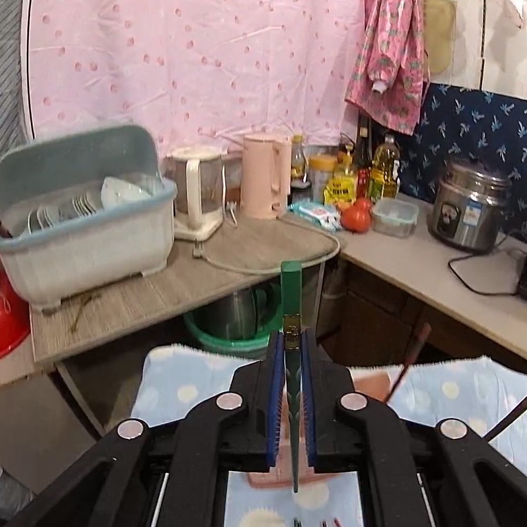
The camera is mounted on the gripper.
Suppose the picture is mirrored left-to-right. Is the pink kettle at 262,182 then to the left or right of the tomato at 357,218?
Right
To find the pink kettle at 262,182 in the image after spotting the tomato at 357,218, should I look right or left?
Left
